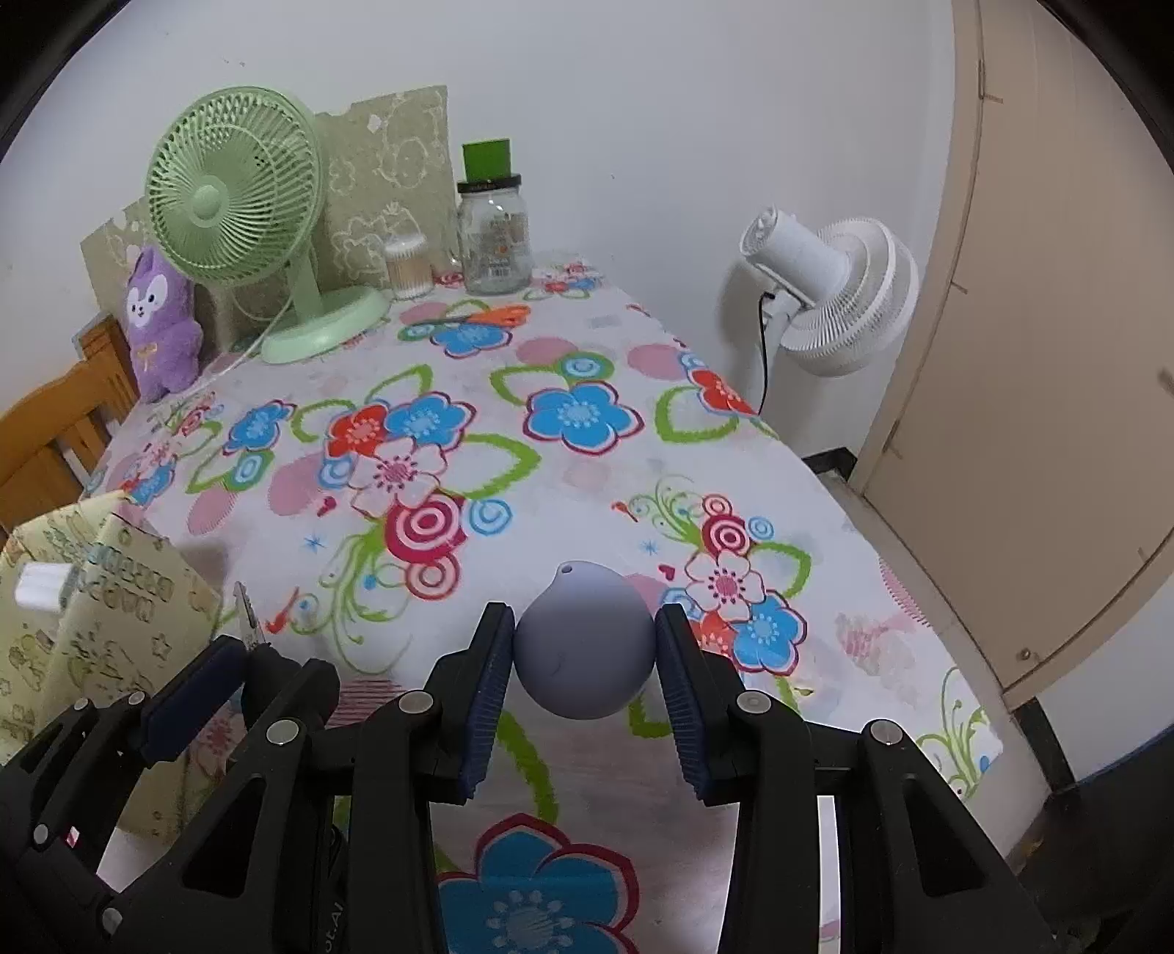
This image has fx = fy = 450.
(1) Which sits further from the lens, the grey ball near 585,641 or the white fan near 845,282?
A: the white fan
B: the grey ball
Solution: A
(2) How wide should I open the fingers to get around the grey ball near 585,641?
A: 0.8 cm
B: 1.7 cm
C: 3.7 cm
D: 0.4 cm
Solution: C
